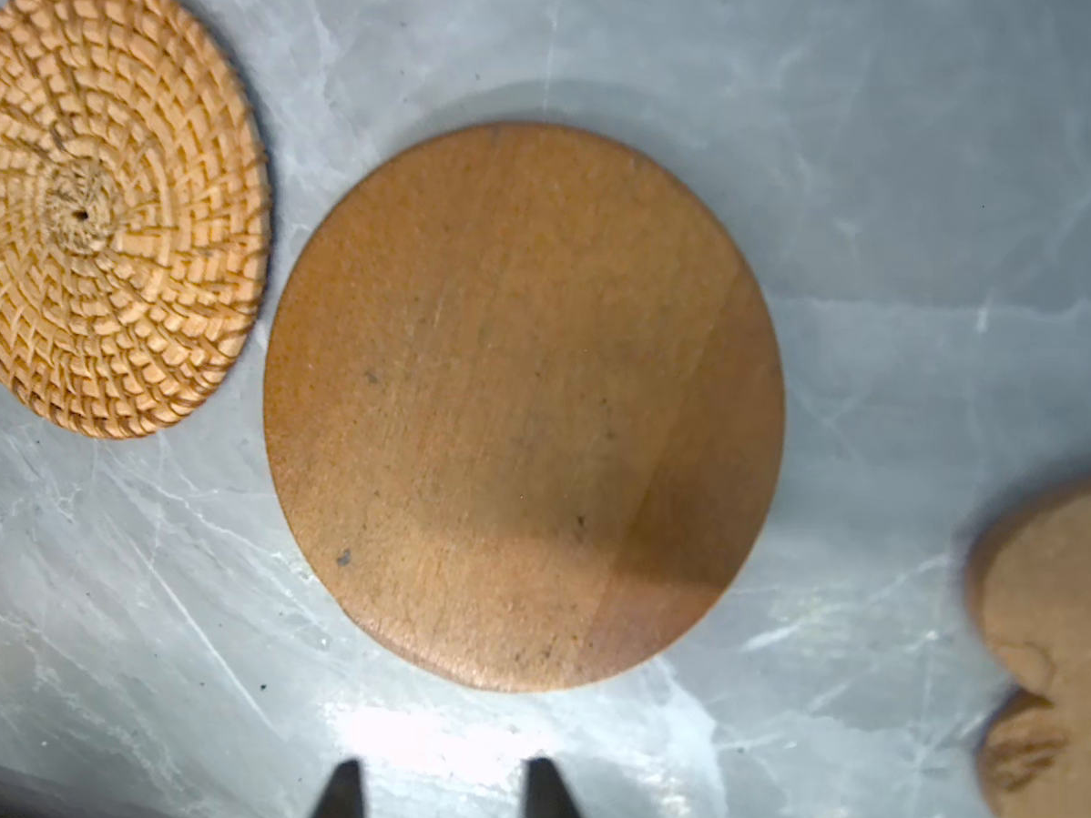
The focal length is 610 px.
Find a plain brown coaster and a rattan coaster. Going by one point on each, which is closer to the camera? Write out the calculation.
Plain brown coaster: pixel (527, 402), depth ≈ 12.5 cm
Rattan coaster: pixel (103, 190), depth ≈ 15.6 cm
Depths: 12.5 < 15.6
Closer: plain brown coaster
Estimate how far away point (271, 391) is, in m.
0.142
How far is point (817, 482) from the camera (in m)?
0.120
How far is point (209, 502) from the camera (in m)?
0.166
